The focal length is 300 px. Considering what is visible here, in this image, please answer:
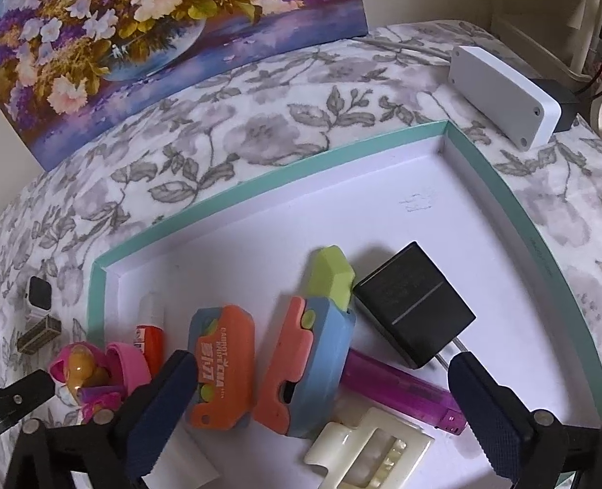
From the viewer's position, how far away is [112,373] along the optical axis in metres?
0.14

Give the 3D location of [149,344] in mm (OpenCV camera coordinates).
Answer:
(-97, 61, 166)

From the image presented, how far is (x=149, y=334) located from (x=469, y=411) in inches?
7.04

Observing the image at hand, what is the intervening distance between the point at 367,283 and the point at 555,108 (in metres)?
0.21

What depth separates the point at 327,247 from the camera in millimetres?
171

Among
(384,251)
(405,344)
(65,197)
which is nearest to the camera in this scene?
(405,344)

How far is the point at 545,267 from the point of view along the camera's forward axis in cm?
12.9

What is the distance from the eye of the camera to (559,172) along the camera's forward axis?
0.576ft

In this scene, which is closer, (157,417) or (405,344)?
(157,417)

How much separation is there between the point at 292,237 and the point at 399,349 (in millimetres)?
100

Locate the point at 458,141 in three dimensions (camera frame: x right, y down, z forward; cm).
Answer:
(10.8, -7.3, 18.2)

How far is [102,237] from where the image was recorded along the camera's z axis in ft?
0.84

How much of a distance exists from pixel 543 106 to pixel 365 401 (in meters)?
0.24

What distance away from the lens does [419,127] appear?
0.18 metres

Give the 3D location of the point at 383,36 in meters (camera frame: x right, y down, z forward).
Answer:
(0.104, -0.282, 0.323)

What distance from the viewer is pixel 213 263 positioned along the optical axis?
20.4 cm

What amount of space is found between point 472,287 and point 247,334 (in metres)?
0.13

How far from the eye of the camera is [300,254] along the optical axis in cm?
19.1

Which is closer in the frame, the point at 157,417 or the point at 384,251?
the point at 157,417

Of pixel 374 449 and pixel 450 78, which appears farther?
pixel 450 78

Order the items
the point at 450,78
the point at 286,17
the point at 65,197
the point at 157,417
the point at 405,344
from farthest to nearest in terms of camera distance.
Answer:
the point at 65,197 → the point at 286,17 → the point at 450,78 → the point at 405,344 → the point at 157,417

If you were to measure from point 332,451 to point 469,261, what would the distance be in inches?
5.17

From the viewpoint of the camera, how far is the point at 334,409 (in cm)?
14.1
